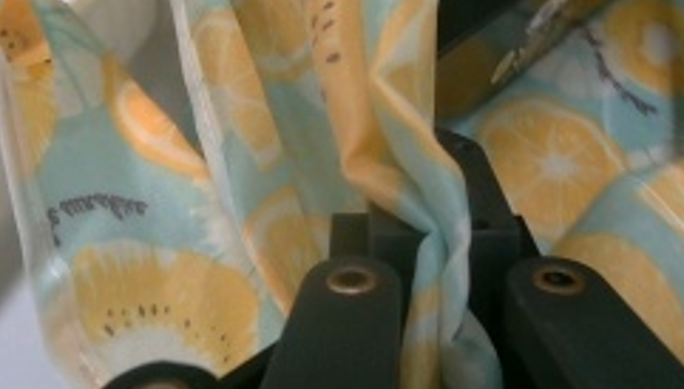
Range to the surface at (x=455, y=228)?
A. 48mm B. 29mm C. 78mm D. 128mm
C. 78mm
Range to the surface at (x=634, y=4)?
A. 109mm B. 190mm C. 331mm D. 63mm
B. 190mm
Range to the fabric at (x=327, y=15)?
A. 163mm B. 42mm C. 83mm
C. 83mm
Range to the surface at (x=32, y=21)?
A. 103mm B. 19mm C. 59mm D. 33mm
A. 103mm
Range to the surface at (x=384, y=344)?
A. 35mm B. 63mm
B. 63mm
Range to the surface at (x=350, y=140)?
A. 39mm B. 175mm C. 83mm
C. 83mm
